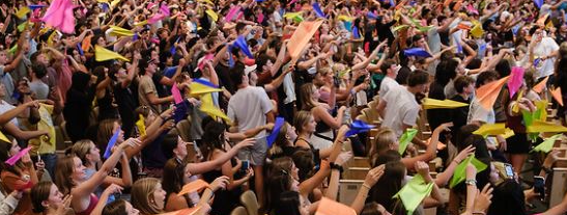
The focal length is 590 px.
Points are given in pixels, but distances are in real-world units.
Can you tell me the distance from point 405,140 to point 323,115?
2.98 feet

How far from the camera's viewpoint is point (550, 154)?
5.30m

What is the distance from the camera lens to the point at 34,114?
17.0ft

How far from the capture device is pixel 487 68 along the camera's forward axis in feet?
23.9

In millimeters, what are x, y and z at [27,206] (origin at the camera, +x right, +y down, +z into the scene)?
(-1817, 702, 4048)

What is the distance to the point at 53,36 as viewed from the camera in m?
7.80

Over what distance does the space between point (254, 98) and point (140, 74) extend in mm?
1708

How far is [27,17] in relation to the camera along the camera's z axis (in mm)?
9864

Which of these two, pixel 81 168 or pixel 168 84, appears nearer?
pixel 81 168

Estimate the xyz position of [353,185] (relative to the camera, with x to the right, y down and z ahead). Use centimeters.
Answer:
(56, 62, 488)

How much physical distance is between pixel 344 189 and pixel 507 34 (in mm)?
7150

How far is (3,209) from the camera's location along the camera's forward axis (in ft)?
12.0

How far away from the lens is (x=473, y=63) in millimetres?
7818

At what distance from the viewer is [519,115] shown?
594cm

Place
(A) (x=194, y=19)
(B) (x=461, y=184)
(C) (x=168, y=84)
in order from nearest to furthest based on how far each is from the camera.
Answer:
(B) (x=461, y=184), (C) (x=168, y=84), (A) (x=194, y=19)

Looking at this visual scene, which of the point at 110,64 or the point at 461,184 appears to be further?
the point at 110,64

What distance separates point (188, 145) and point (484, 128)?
8.47 feet

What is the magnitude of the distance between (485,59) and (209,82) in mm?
3827

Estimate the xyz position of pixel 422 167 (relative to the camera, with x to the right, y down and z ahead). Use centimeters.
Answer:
(94, 41, 418)

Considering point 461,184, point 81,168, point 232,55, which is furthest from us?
point 232,55

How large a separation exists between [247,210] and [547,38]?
6470 millimetres

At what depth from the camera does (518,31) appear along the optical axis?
10045 millimetres

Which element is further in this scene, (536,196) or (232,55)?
(232,55)
